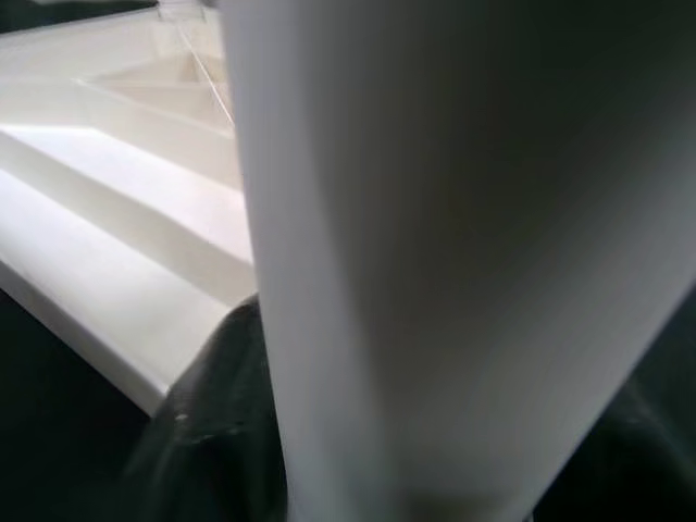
Distance between the spot at pixel 445,37 and the spot at pixel 234,363 please
I need it in metres. Format: JSON
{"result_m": 0.049}
Say the depth of the spot at pixel 325,199. I need it in metres. Format: JSON
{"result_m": 0.064}
Estimate the true distance between the spot at pixel 516,319 and the spot at pixel 281,99. I need it in metres. Format: JSON
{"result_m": 0.046}
